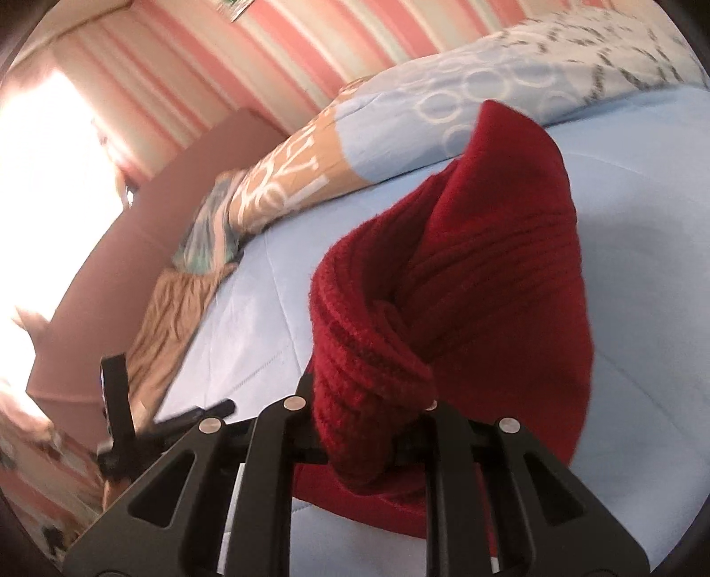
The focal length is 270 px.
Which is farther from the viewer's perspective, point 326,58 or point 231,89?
point 231,89

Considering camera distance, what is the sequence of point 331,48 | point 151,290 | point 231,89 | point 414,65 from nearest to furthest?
point 414,65 < point 151,290 < point 331,48 < point 231,89

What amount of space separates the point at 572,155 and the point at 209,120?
178.5 cm

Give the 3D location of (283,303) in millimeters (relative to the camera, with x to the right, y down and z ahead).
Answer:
(-133, 37, 499)

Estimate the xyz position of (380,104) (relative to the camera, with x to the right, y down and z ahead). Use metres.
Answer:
(0.053, -0.381, 0.491)

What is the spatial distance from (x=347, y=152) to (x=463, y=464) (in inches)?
23.24

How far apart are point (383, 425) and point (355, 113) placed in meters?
0.63

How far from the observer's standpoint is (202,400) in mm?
458

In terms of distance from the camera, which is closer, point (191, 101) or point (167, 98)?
point (167, 98)

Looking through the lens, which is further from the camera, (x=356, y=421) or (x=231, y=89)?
(x=231, y=89)

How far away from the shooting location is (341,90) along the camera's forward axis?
111.8 cm

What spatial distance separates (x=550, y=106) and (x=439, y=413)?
51.0 centimetres

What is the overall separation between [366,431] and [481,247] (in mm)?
87

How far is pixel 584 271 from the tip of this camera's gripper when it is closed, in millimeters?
223

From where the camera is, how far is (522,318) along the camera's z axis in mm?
104

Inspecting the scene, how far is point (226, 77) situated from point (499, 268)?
194.9 centimetres

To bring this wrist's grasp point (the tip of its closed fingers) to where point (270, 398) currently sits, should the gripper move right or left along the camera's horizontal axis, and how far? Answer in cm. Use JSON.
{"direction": "left", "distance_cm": 12.1}

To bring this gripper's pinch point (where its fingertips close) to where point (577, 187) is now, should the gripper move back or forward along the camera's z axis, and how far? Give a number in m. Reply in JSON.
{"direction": "forward", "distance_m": 0.108}

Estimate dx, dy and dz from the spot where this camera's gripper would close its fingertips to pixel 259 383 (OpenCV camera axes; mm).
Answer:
(-150, 119, 259)

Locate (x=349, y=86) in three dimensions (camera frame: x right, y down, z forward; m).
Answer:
(-0.026, -0.941, 1.064)

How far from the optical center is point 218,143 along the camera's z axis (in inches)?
48.68

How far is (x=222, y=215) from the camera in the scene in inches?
37.11

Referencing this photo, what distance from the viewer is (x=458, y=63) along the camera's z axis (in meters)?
0.41

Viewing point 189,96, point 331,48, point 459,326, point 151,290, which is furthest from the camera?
point 189,96

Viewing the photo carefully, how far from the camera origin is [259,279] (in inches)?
25.69

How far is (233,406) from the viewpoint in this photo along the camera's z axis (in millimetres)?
253

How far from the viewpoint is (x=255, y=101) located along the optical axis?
1.38 m
